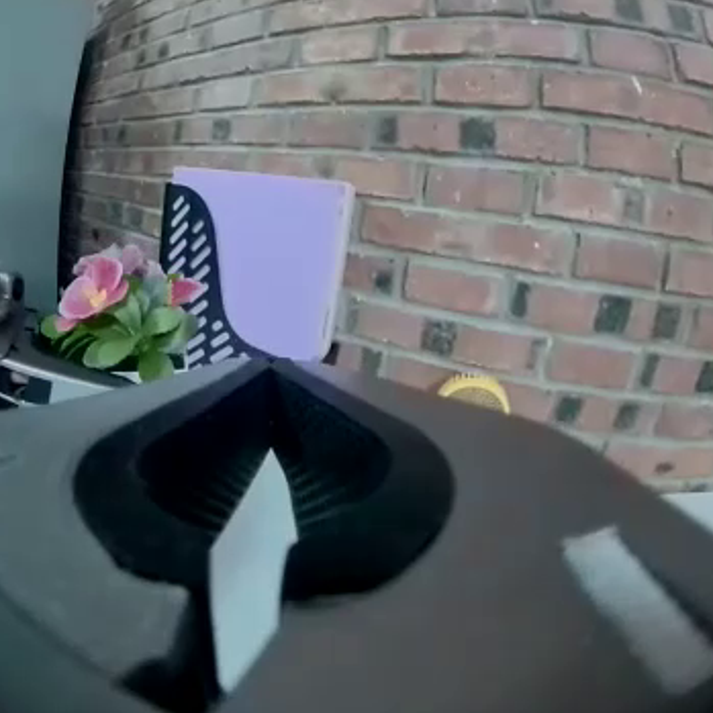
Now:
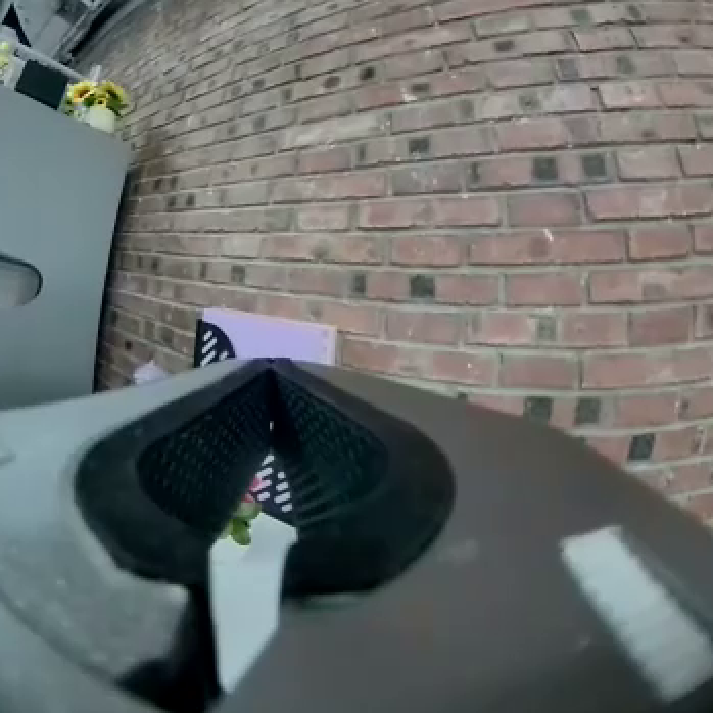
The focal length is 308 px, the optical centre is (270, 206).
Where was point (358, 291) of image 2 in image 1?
[386, 140]
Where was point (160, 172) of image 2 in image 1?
[129, 27]
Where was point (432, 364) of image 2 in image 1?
[486, 241]
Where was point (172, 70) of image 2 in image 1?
out of view
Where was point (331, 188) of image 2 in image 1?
[351, 10]
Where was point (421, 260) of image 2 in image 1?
[477, 98]
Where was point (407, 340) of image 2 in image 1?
[453, 206]
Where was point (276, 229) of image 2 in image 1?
[274, 67]
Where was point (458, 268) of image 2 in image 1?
[527, 111]
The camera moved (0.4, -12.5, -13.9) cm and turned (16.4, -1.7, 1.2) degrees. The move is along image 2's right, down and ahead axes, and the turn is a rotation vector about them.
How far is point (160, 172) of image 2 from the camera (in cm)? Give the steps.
Match in image 1: (129, 27)
Lens distortion: too large to triangulate
Estimated depth: about 90.6 cm
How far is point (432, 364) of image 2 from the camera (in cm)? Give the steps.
Match in image 1: (486, 241)
Lens distortion: too large to triangulate
Estimated depth: about 41.0 cm
